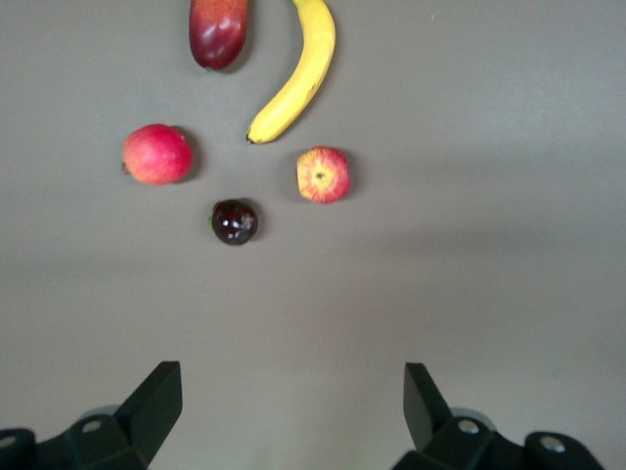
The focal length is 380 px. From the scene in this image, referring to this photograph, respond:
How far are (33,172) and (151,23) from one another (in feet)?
0.87

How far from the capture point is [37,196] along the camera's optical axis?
53.4 centimetres

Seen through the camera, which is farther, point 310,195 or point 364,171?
point 364,171

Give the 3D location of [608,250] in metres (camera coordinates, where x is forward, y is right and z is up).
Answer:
(0.511, 0.398, -0.015)

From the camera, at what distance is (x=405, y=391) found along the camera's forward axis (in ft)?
0.50

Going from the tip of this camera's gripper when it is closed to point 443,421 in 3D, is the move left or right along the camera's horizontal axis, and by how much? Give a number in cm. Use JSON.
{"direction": "right", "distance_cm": 4.9}

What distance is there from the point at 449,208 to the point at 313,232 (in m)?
0.19

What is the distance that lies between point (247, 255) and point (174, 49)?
0.28 m

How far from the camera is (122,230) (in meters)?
0.54

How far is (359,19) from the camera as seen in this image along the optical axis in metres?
0.46

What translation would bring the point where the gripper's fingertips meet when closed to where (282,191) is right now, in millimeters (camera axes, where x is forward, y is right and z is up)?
(352, -36, 127)

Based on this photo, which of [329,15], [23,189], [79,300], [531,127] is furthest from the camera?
[79,300]

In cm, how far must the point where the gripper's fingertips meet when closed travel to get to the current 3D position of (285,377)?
45.2

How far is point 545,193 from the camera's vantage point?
1.630ft

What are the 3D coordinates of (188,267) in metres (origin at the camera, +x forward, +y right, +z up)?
(0.550, -0.186, -0.042)

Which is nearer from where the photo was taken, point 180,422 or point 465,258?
point 465,258

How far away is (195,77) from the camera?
485mm

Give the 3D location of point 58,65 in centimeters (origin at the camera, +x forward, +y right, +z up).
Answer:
(48.9, -33.6, 22.6)

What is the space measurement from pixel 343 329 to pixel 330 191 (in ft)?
0.73

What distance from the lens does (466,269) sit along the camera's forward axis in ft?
1.73

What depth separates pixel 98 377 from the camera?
606 mm

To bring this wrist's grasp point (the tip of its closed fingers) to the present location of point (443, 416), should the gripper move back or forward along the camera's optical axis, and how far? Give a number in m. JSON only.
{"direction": "back", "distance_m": 0.049}

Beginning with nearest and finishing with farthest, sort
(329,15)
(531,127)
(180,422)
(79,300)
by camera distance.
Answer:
(329,15) < (531,127) < (79,300) < (180,422)

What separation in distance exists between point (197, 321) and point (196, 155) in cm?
24.6

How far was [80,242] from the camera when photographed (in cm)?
54.9

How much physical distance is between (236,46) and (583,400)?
2.291 feet

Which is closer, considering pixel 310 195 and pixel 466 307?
pixel 310 195
